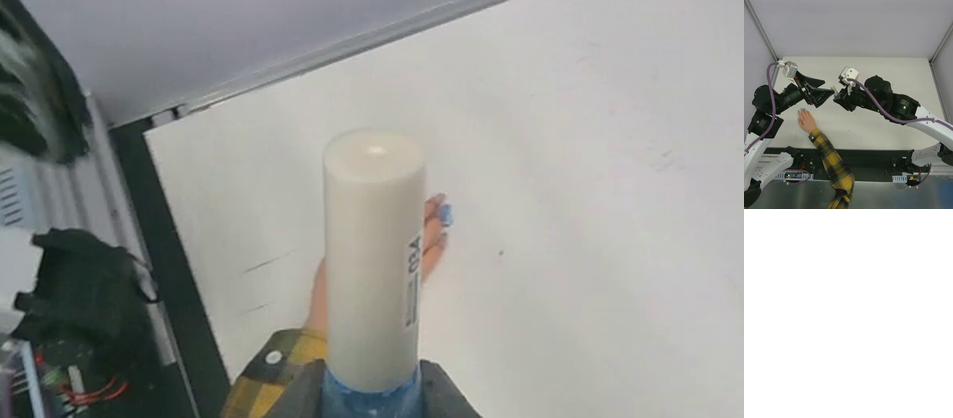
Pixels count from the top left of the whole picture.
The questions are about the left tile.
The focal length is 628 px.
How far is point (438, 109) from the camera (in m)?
0.66
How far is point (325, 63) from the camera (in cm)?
70.9
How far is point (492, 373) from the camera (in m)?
0.53
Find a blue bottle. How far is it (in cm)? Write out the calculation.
Location: (374, 391)
Endpoints: (326, 331), (417, 332)
Size in the image = sqrt((417 - 326)**2 + (332 - 331)**2) = 91 px
Real size ~ 1.6 cm
Distance = focal length * real size / size in the image = 628 * 1.6 / 91 = 11.0 cm
